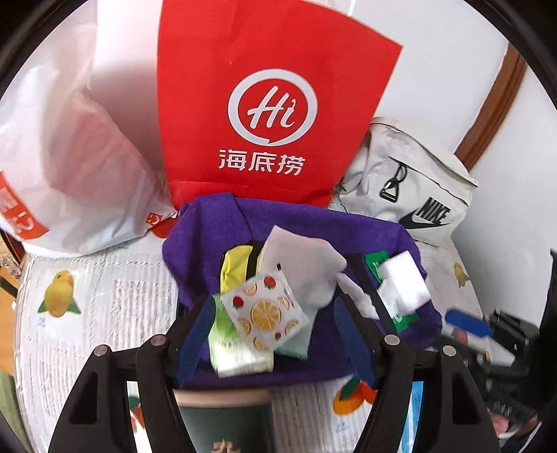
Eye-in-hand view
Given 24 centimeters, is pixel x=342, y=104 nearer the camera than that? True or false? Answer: true
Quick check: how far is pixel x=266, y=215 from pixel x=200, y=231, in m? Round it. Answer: approximately 0.09 meters
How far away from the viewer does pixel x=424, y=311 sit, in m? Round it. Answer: approximately 0.25 meters
